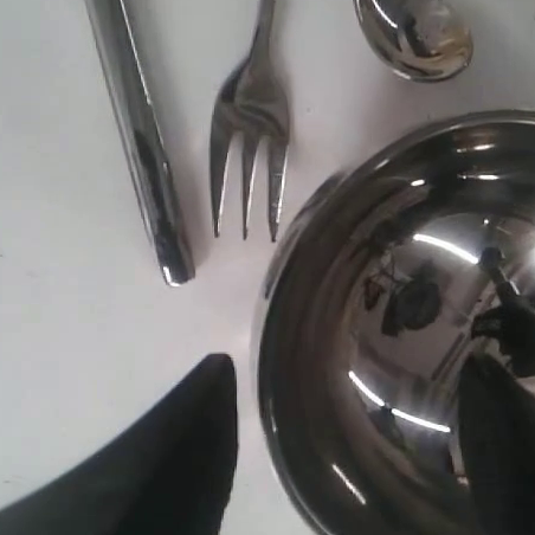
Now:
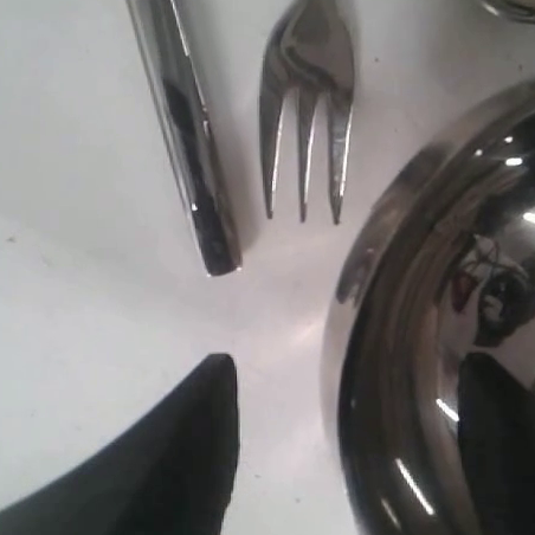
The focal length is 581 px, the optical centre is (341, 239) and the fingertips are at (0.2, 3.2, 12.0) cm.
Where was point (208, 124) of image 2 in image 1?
[168, 165]
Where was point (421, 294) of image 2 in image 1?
[338, 291]
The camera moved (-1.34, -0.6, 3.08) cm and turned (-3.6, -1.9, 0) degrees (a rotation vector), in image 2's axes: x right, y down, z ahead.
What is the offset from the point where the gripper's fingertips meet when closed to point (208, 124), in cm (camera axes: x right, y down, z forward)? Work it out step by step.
Match in image 1: (168, 165)
Lens distortion: small
With the camera's turn undone = (168, 165) rotated by (3.6, 1.9, 0) degrees = (187, 128)
Shift in x = 187 − 208 = -21 px
Pixels from centre = 187 − 341 = -154 px
Depth = (focal length × move right − pixels from centre × move ahead) ÷ shift = (581 × (-1.34) − (-154) × 3.08) ÷ (-21) = (-778.54 − (-474.32)) ÷ (-21) = -304.22 ÷ (-21) = 14.5 cm
Right of the camera = (x − centre x) × depth ÷ focal length = (208 − 341) × 14.5 ÷ 581 = -3.3 cm
Down from the camera = (y − centre y) × depth ÷ focal length = (124 − 239) × 14.5 ÷ 581 = -2.9 cm
Offset = (right, down, depth) − fingertips = (-3.3, -2.9, 14.5) − (0.2, 3.2, 12.0) = (-3.5, -6.1, 2.5) cm
Would the fingertips close on that exact spot? no
